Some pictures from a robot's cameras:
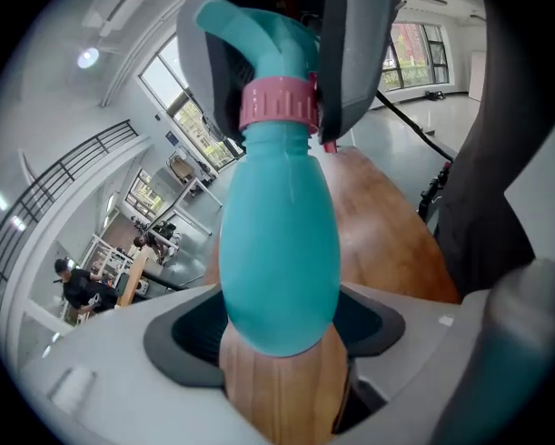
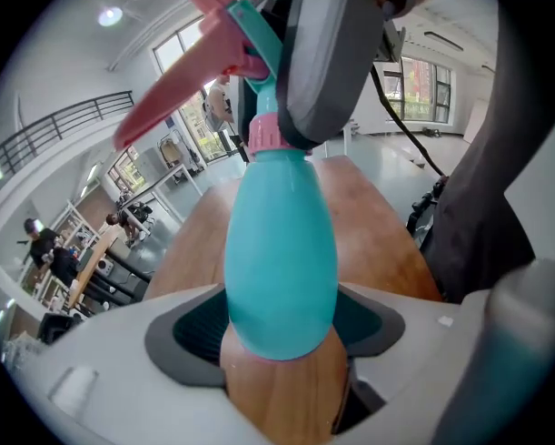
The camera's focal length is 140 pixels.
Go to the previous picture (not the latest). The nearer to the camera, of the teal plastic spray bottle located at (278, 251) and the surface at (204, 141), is the teal plastic spray bottle located at (278, 251).
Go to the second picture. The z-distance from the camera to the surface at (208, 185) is 271.4 cm.
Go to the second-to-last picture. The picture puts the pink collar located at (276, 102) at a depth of 5.5 cm.
